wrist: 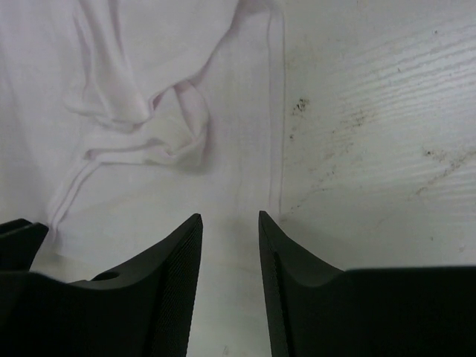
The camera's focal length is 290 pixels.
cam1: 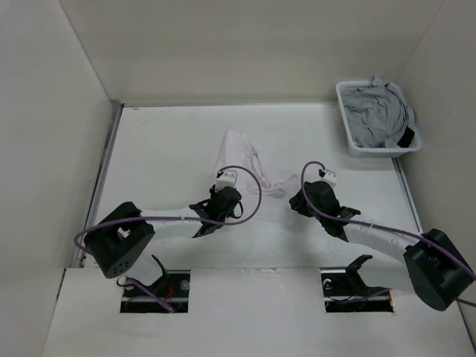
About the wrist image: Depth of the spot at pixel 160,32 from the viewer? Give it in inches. 8.1 inches
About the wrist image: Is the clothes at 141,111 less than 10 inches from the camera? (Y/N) Y
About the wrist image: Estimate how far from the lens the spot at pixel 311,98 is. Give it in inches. 6.3 inches
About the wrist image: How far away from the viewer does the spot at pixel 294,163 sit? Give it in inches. 6.6 inches
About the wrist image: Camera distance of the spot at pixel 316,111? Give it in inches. 6.3 inches
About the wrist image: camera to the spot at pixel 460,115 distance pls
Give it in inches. 5.1 inches
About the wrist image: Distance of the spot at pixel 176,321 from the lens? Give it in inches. 3.7 inches
